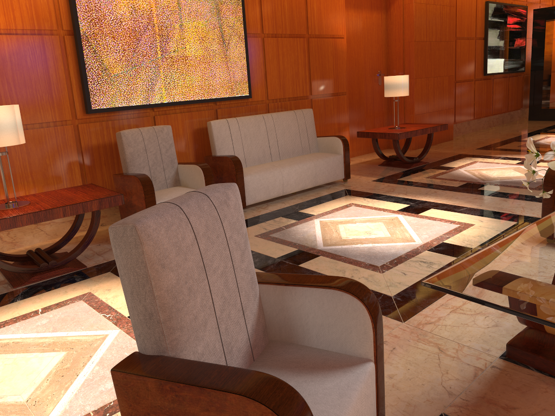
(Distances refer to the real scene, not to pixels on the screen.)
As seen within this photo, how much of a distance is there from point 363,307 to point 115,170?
3.76 metres

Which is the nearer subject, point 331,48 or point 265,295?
point 265,295

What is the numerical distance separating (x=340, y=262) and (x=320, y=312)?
1801 mm

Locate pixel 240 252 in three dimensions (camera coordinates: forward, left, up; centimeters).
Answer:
(166, 13, -22)

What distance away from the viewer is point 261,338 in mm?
1723

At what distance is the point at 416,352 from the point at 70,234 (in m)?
2.97

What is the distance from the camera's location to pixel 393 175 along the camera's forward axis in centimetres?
628

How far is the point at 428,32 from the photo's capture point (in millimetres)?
8089

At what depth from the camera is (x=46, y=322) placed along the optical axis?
113 inches

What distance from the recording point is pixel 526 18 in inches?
428

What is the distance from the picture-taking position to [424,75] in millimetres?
8140

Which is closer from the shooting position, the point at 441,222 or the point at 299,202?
the point at 441,222

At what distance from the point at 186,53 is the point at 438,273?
13.1 ft

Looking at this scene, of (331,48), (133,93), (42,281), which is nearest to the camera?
(42,281)

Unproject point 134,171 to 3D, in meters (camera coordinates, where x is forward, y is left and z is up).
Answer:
(4.43, 1.32, 0.16)

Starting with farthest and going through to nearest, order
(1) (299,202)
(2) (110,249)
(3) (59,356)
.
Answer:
(1) (299,202) → (2) (110,249) → (3) (59,356)

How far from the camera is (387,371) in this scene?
2162 millimetres

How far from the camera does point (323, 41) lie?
6.61m

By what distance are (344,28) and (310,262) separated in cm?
449

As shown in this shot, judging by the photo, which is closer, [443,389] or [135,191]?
[443,389]

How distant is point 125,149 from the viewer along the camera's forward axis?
4.40m

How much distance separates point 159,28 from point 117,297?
2.92 meters

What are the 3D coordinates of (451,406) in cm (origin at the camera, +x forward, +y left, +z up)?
(191, -69, -86)
